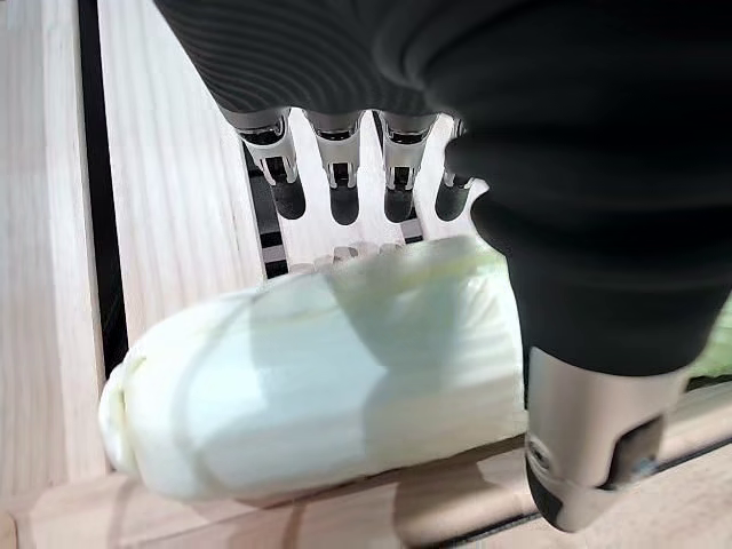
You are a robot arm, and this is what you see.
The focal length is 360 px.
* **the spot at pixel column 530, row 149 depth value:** 4.8 centimeters
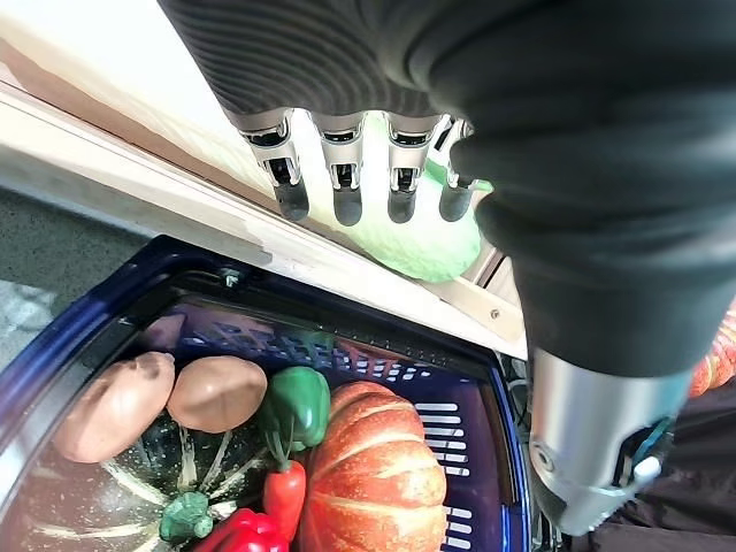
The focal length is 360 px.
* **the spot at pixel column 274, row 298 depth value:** 22.7 centimeters
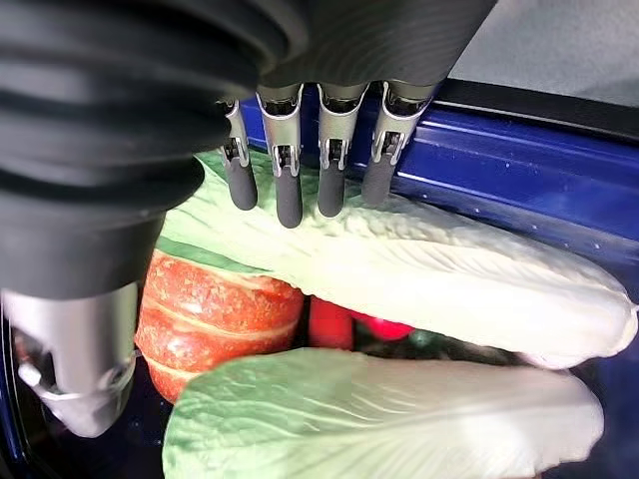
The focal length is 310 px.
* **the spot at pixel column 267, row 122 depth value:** 11.3 centimeters
